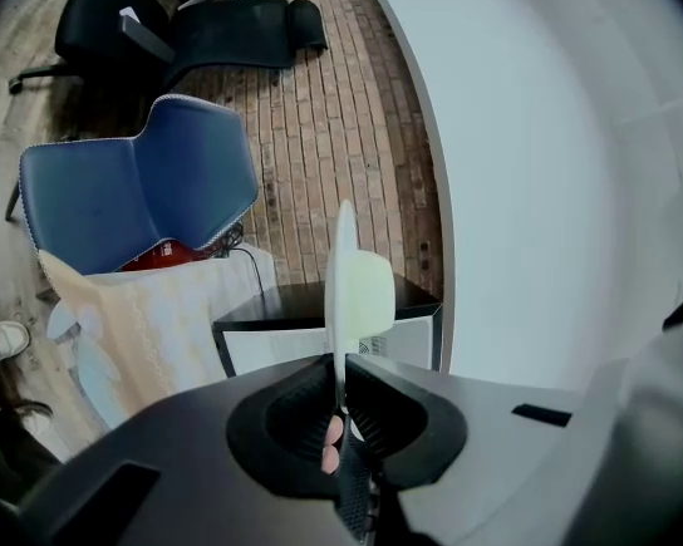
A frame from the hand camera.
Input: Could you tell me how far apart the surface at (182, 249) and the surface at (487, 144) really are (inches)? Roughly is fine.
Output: Somewhere around 43 inches.
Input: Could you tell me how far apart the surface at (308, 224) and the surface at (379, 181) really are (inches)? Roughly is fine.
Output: Somewhere around 13 inches.
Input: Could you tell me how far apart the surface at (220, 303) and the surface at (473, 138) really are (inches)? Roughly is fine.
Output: Somewhere around 37 inches.
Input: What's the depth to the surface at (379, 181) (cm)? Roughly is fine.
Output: Roughly 67 centimeters.
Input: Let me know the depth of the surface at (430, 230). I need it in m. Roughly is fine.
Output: Its depth is about 0.70 meters.
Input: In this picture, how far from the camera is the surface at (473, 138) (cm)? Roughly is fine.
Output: 49 centimeters from the camera.
